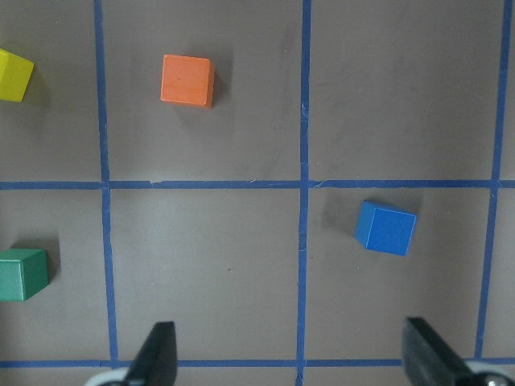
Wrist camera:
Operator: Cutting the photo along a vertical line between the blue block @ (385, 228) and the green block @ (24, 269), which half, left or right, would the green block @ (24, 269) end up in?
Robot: Left
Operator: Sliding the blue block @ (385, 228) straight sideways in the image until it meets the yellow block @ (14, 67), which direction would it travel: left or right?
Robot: Left
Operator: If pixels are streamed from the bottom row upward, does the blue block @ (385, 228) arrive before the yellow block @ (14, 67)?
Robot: Yes
